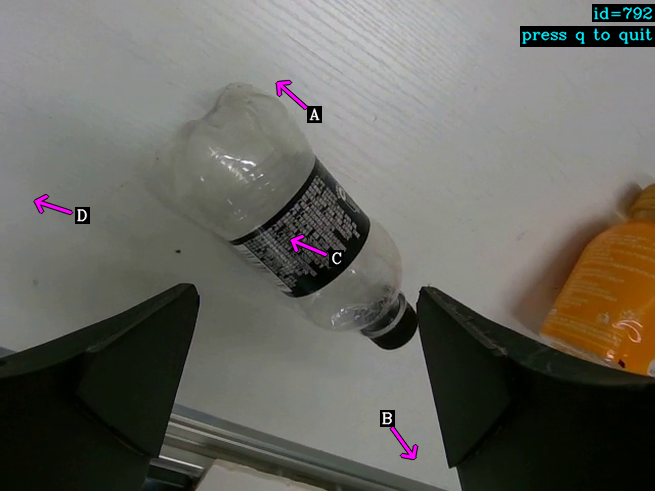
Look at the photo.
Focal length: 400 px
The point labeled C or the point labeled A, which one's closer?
the point labeled C

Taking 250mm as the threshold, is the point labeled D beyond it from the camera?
nope

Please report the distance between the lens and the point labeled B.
308mm

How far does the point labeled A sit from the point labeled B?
283mm

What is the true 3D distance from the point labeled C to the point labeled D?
133mm

